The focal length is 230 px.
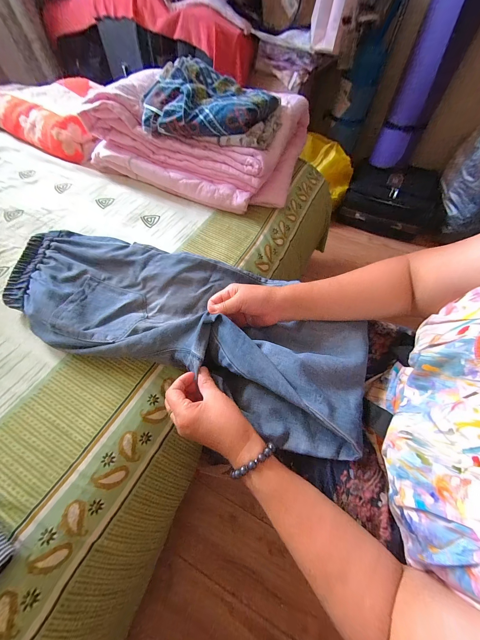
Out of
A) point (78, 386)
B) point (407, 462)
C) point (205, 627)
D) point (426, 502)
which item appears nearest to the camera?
point (426, 502)

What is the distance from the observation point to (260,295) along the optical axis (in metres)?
0.35

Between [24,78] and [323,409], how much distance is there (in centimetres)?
231.6

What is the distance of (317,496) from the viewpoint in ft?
0.88

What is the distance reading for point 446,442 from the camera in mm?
209

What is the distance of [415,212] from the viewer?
1170mm

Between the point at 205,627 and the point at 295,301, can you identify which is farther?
the point at 205,627

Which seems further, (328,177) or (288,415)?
(328,177)

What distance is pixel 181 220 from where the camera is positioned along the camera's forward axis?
1.938 ft

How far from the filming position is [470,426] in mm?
189

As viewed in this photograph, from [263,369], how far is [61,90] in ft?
3.95

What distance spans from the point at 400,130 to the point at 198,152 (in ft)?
3.66

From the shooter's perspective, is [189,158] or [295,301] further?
[189,158]

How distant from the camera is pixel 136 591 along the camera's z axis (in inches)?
14.66

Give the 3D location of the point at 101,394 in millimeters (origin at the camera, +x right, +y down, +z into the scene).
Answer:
(-224, 121, 376)

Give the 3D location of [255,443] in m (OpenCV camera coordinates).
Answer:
(0.019, 0.144, 0.271)

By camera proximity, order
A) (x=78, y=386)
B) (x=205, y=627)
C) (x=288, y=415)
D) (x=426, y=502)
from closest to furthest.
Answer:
(x=426, y=502) → (x=288, y=415) → (x=78, y=386) → (x=205, y=627)

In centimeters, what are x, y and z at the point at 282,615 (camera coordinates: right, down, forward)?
(10.5, 73.0, 57.3)

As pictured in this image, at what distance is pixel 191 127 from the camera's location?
535 mm

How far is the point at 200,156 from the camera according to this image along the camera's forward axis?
57.6 centimetres

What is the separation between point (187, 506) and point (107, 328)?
59.7 centimetres

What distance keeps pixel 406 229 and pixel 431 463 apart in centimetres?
138.4

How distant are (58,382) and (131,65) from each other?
1637 mm
